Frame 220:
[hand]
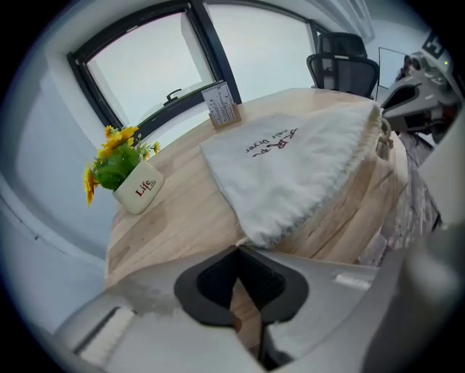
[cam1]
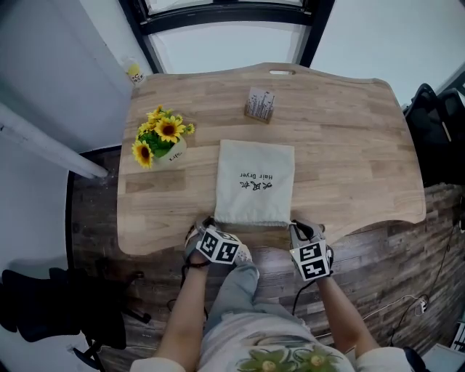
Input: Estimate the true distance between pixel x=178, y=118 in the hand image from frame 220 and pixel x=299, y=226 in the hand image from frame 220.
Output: Around 97 cm
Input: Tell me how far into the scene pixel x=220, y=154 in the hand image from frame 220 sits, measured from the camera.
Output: Around 21 cm
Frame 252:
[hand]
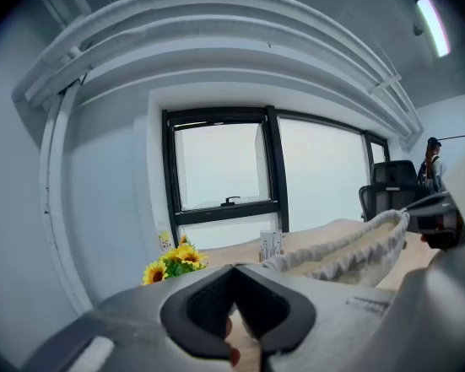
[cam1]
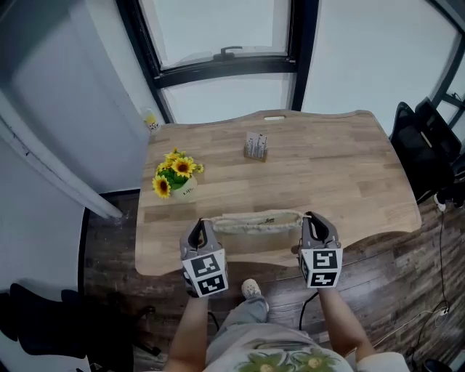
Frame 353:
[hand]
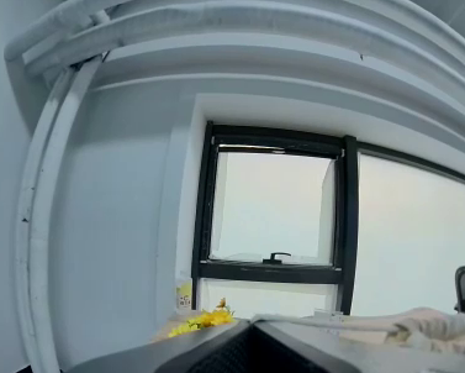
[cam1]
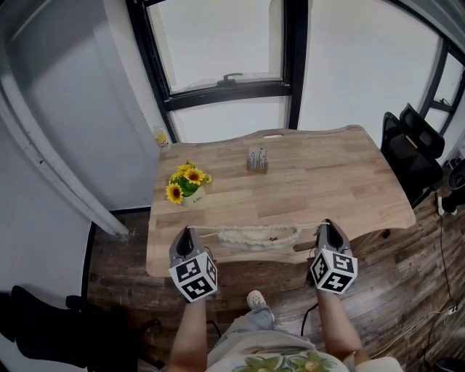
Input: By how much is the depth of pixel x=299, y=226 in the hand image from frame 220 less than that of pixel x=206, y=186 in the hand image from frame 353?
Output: 100 cm
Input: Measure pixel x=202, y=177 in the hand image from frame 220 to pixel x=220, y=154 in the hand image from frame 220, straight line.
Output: Around 6 cm
